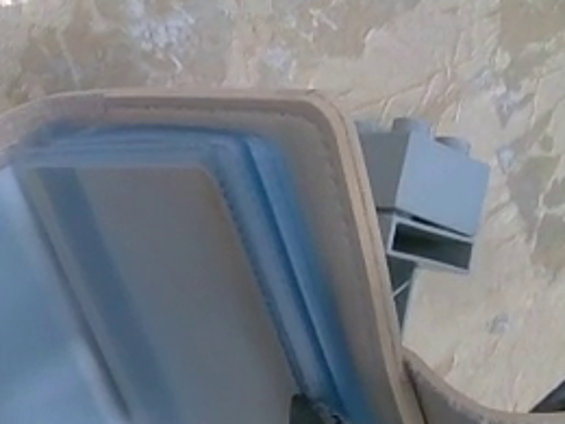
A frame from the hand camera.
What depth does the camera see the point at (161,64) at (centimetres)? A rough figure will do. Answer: 20 cm
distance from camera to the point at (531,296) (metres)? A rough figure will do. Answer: 0.30 m
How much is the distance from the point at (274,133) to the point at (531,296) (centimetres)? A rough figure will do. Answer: 20 cm
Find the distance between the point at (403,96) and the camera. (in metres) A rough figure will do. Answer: 0.25 m
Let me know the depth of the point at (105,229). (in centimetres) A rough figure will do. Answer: 16 cm
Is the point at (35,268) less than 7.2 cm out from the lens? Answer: No
